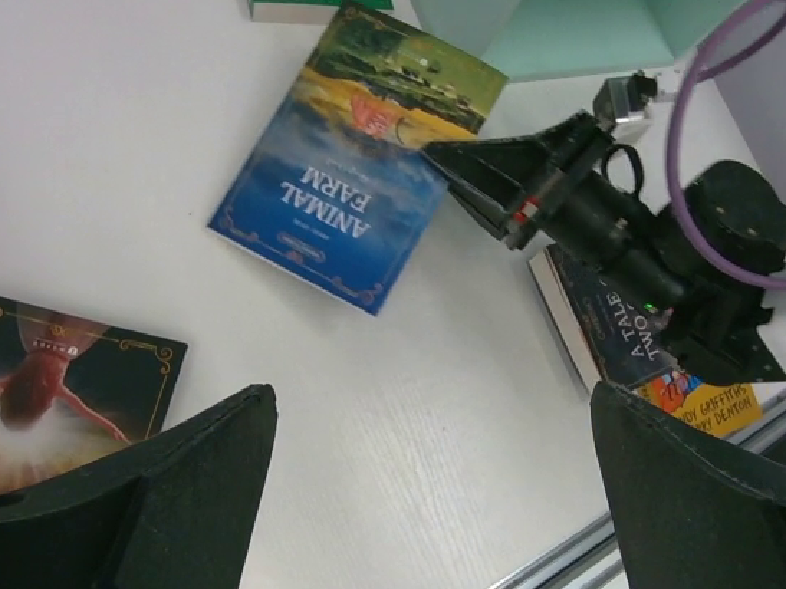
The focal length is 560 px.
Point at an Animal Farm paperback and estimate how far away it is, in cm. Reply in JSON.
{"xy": [338, 196], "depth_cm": 40.6}
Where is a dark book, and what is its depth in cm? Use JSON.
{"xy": [622, 332], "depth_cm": 50.2}
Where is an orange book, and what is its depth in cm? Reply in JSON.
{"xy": [711, 405], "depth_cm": 55.1}
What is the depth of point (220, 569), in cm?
11.2
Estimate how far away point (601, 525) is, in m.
0.491
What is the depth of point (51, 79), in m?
0.408
